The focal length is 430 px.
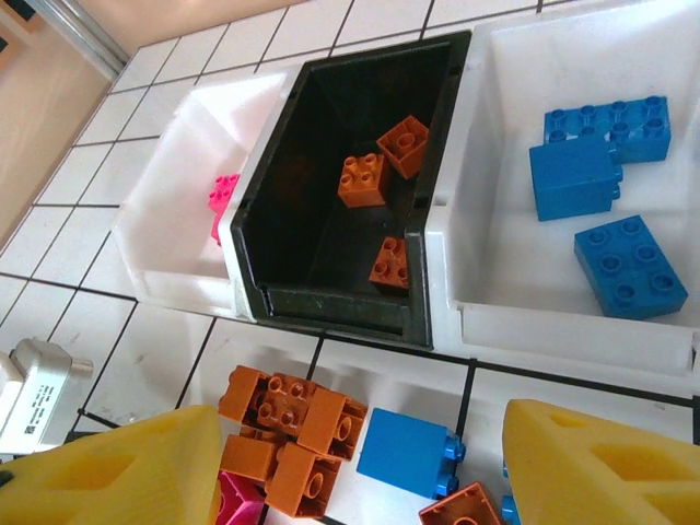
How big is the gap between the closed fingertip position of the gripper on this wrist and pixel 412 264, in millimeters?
123

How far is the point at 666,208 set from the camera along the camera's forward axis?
233 mm

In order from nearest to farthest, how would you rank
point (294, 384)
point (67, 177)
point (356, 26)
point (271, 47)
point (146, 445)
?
1. point (146, 445)
2. point (294, 384)
3. point (356, 26)
4. point (271, 47)
5. point (67, 177)

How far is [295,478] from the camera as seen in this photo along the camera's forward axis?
0.218 meters

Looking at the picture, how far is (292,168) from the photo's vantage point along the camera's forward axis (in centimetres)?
28.9

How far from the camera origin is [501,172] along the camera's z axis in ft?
0.934

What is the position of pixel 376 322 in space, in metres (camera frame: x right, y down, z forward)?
(0.015, 0.030, 0.236)

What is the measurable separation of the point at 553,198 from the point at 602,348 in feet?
0.303

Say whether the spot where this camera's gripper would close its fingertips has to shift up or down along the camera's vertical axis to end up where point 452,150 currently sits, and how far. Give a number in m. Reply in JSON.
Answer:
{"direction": "up", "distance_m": 0.092}

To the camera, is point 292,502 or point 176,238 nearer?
point 292,502

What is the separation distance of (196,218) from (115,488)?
33.7cm

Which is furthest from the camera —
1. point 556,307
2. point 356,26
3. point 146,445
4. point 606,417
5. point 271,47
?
point 271,47

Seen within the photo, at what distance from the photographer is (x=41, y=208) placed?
560 mm

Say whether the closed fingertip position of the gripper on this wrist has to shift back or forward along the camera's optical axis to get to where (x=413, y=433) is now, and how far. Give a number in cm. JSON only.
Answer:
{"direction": "forward", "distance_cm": 11.1}

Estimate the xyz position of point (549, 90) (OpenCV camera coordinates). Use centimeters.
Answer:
(12.1, -10.7, 26.0)

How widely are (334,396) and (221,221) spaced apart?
0.124m

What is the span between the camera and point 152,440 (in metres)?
0.073

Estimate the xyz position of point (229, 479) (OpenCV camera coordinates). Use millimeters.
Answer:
(-68, 120, 242)

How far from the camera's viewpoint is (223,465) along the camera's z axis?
0.238m

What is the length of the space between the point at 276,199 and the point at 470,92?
13.1 centimetres

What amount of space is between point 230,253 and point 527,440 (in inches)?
8.56

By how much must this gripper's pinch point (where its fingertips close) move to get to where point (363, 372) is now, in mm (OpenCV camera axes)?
(6, 30, 171)

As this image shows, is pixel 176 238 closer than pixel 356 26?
Yes

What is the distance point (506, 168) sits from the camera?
284mm

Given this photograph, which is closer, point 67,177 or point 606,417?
point 606,417

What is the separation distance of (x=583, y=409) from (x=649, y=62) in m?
0.185

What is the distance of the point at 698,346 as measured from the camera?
0.537ft
